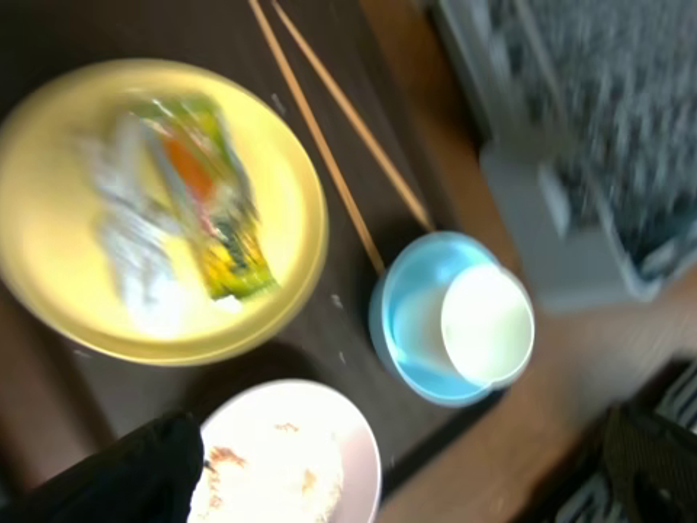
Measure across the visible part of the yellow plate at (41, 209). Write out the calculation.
True span ≈ 18.3 cm
Edges: (88, 345), (221, 77)
Span in pixels = √((221 - 88)² + (345 - 77)²) = 299 px
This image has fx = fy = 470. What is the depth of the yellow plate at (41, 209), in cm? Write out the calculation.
Distance = focal length · true span / span in pixels = 470 · 18.3 / 299 = 28.8 cm
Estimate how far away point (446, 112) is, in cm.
43.3
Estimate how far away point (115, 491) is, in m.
0.071
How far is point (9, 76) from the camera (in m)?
0.267
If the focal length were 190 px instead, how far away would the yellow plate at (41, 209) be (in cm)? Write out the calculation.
Distance = focal length · true span / span in pixels = 190 · 18.3 / 299 = 11.6 cm
